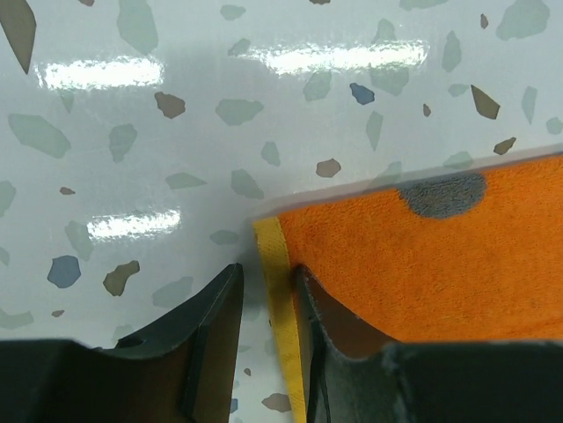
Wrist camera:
Q1. After a 20 millimetres push forward along its pointing axis, is the end effector still shy of the orange towel at (x=452, y=257)?
A1. no

Q2. What lateral offset do the fingertips have to make up to be aligned with the orange towel at (x=452, y=257)?
A2. right by 84 millimetres

